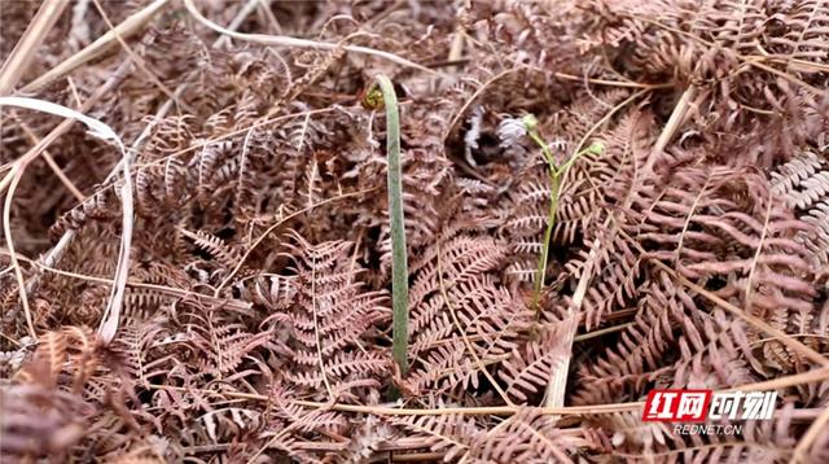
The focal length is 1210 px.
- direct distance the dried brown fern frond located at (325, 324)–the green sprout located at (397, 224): 9.1 cm
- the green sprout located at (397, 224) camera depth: 76.3 cm
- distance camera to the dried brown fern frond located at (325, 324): 80.3 cm
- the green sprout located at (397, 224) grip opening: 0.8 cm
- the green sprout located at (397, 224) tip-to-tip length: 19.2 cm
